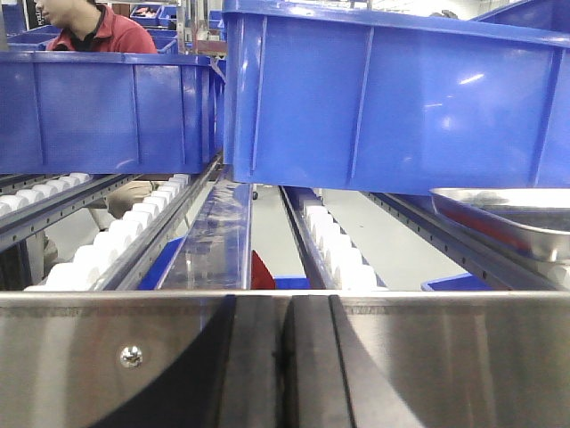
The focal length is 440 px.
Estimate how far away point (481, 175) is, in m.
0.458
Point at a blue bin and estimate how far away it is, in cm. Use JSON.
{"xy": [101, 111], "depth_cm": 64.0}
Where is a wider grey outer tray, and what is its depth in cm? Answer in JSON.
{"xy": [529, 218], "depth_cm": 39.2}
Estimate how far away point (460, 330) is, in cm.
15.8
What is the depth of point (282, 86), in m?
0.421
